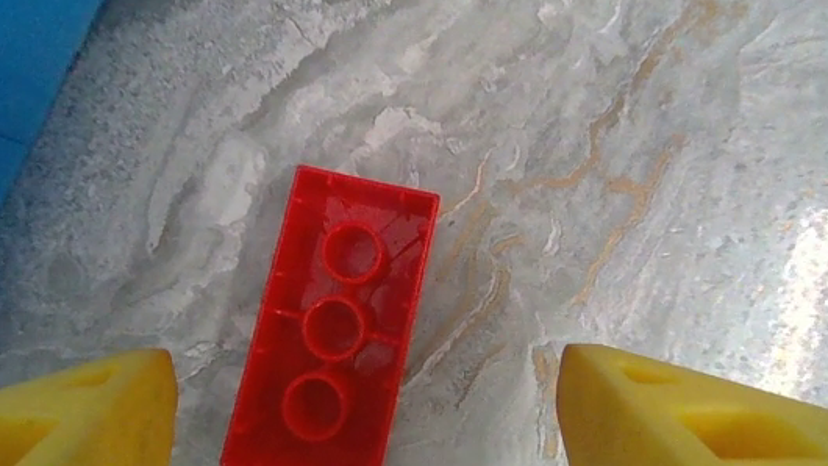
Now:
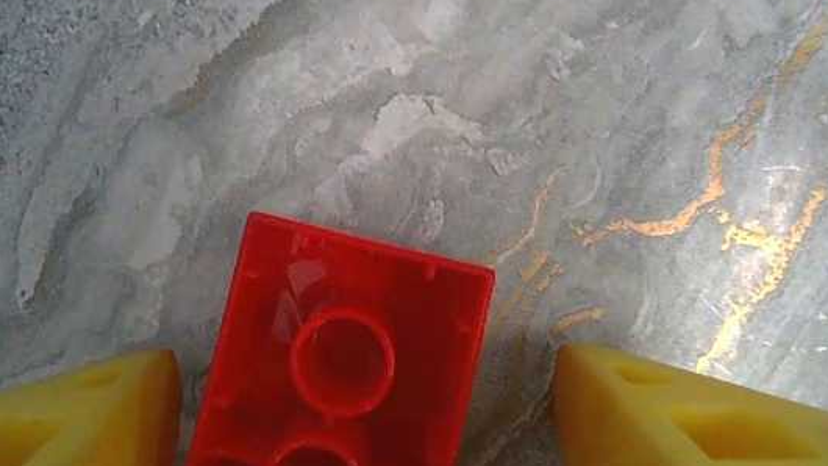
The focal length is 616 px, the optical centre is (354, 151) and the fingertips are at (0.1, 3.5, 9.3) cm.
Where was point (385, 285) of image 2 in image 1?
[378, 211]
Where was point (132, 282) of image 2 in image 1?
[221, 234]
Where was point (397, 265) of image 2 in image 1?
[385, 197]
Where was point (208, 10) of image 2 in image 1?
[266, 62]
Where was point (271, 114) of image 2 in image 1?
[307, 124]
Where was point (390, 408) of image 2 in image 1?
[385, 297]
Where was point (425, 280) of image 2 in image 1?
[400, 203]
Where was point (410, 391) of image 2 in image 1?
[396, 282]
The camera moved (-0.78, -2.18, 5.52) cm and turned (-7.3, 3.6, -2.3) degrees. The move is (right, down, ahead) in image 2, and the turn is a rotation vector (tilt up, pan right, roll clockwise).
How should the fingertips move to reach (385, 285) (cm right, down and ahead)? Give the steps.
Same point in image 1: (378, 211)
Lens distortion: small
Without the rotation = (378, 211) rotated by (7.3, -3.6, 2.3) degrees = (338, 132)
Parallax in y = 132 − 285 = -153 px
Pixels from centre = 132 − 151 = -19 px
Depth = (focal length × move down − pixels from centre × move ahead) ÷ parallax = (616 × (-2.18) − (-19) × 5.52) ÷ (-153) = (-1342.88 − (-104.88)) ÷ (-153) = -1238 ÷ (-153) = 8.1 cm
Right of the camera = (x − centre x) × depth ÷ focal length = (385 − 354) × 8.1 ÷ 616 = 0.4 cm
Down from the camera = (y − centre y) × depth ÷ focal length = (285 − 151) × 8.1 ÷ 616 = 1.8 cm
Offset = (right, down, depth) − fingertips = (0.4, 1.8, 8.1) − (0.1, 3.5, 9.3) = (0.3, -1.7, -1.2) cm
Between the fingers? no
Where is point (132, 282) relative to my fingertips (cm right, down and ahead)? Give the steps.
Same point in image 1: (221, 234)
Lens distortion: small
Without the rotation = (221, 234) rotated by (7.3, -3.6, 2.3) degrees = (179, 149)
Parallax in y = 149 − 282 = -133 px
Pixels from centre = 149 − 151 = -2 px
Depth = (focal length × move down − pixels from centre × move ahead) ÷ parallax = (616 × (-2.18) − (-2) × 5.52) ÷ (-133) = (-1342.88 − (-11.04)) ÷ (-133) = -1331.84 ÷ (-133) = 10.0 cm
Right of the camera = (x − centre x) × depth ÷ focal length = (132 − 354) × 10.0 ÷ 616 = -3.6 cm
Down from the camera = (y − centre y) × depth ÷ focal length = (282 − 151) × 10.0 ÷ 616 = 2.1 cm
Offset = (right, down, depth) − fingertips = (-3.6, 2.1, 10.0) − (0.1, 3.5, 9.3) = (-3.7, -1.4, 0.7) cm
Between the fingers? maybe
